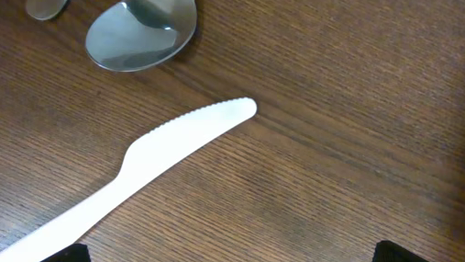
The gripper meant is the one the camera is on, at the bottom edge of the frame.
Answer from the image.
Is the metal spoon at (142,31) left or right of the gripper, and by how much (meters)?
0.046 m to the left.
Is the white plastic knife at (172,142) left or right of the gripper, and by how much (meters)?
0.032 m to the left.
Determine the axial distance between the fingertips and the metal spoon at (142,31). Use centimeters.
Around 9.1 cm.
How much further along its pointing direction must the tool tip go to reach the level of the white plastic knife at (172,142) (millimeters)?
Around 76 mm.
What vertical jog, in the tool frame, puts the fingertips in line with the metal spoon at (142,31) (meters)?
0.061 m up.
